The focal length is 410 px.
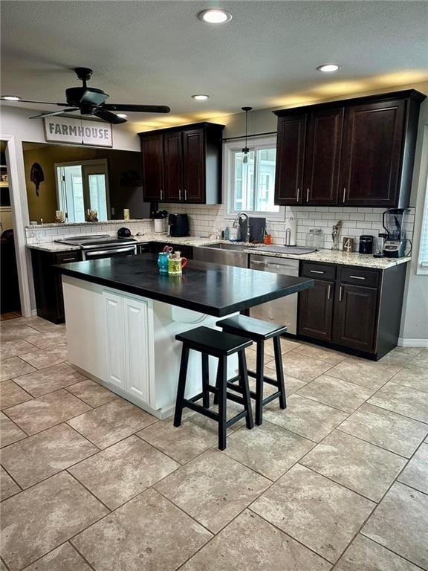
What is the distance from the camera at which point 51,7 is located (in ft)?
7.18

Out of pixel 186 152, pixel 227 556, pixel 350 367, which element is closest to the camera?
pixel 227 556

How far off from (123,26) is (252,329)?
203 cm

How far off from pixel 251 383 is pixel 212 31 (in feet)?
8.25

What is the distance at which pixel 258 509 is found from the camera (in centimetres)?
201

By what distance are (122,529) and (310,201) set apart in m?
3.42

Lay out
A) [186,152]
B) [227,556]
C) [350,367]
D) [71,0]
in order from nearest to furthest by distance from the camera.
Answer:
[227,556]
[71,0]
[350,367]
[186,152]

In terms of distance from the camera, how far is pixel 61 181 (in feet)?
17.7

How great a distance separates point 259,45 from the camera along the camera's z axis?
2746 millimetres

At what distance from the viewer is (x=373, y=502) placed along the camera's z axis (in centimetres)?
207

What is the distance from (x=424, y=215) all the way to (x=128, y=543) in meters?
3.64

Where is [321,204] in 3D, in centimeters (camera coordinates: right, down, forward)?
(110, -83, 420)

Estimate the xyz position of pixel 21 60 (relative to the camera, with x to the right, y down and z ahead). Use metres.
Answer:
(-1.44, -1.68, 3.06)

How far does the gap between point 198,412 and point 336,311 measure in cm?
195

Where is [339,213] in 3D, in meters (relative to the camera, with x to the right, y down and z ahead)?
(1.36, -0.77, 4.43)

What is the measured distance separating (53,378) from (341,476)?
2402 mm

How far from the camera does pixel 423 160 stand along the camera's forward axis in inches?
150

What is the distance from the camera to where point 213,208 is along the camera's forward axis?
574 centimetres

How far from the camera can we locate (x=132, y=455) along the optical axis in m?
2.43

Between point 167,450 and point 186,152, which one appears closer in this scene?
point 167,450

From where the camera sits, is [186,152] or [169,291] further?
[186,152]

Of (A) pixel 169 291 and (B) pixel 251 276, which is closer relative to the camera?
(A) pixel 169 291

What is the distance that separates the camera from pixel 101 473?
228cm
